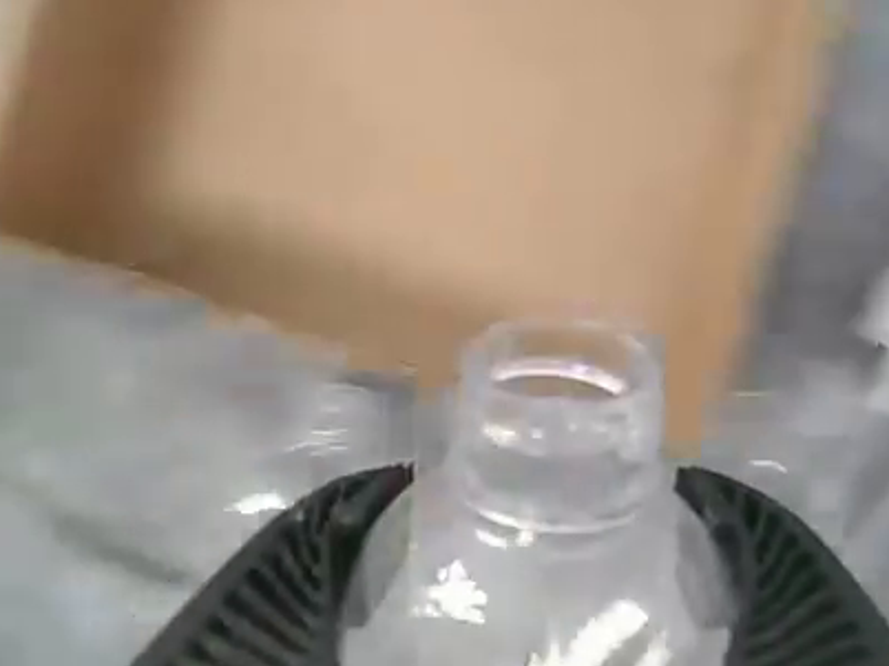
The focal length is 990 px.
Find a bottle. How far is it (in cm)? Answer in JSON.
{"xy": [538, 611], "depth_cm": 11.7}
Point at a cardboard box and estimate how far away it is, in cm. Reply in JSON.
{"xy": [379, 129], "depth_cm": 27.8}
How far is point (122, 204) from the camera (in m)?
0.266
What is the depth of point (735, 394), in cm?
27.3
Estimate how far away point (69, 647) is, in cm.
23.9
